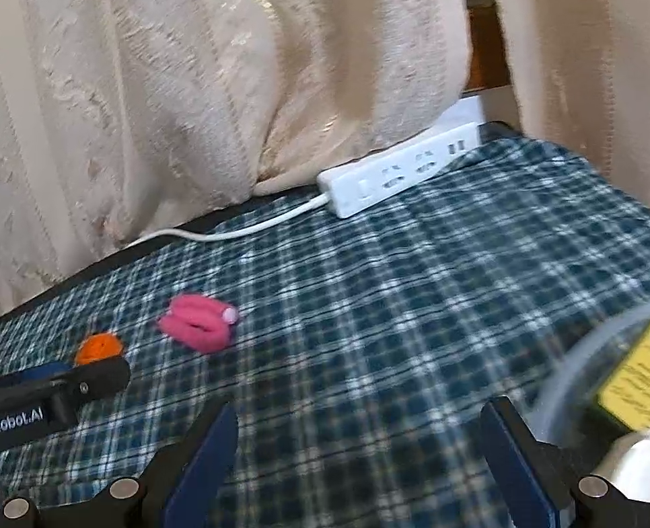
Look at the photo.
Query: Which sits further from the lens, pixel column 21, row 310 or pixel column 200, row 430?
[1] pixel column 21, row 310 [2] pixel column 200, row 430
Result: 1
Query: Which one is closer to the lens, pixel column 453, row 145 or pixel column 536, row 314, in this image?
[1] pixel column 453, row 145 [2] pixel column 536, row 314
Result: 2
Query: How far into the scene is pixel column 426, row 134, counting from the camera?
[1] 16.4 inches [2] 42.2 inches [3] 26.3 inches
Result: 1
